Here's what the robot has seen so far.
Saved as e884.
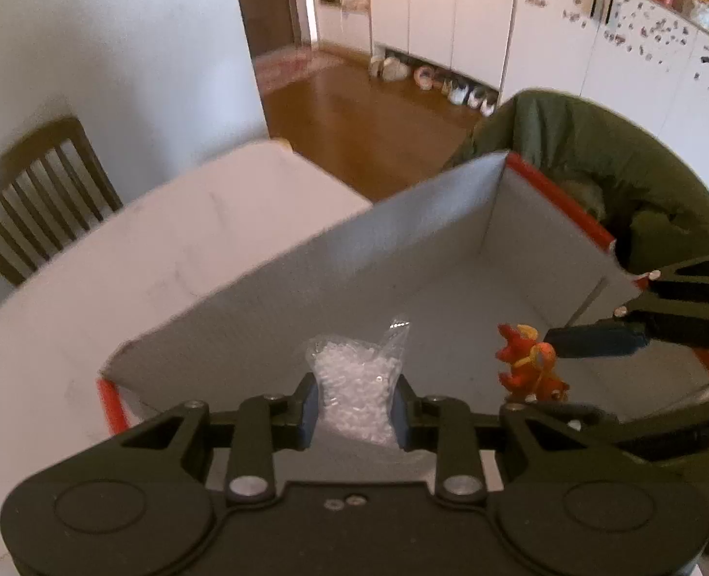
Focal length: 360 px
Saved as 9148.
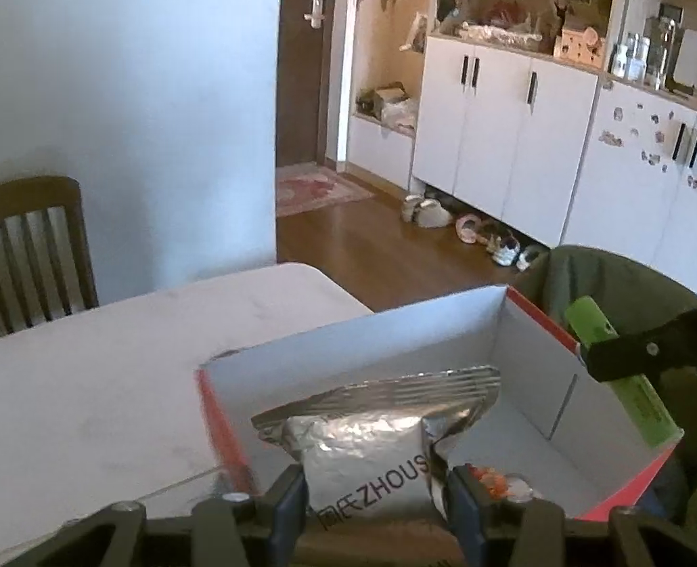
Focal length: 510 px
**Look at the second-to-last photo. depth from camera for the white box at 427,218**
0.205 metres

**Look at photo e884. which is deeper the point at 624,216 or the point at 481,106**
the point at 481,106

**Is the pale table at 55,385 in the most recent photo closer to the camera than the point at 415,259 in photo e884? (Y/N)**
N

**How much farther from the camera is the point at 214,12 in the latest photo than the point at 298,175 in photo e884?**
0.657 metres

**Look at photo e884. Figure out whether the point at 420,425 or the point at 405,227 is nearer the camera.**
the point at 420,425

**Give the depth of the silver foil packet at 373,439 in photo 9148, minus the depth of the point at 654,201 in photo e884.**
-0.205 metres

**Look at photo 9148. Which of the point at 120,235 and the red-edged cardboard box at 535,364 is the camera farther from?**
the point at 120,235

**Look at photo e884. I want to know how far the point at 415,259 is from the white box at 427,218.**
0.032 metres

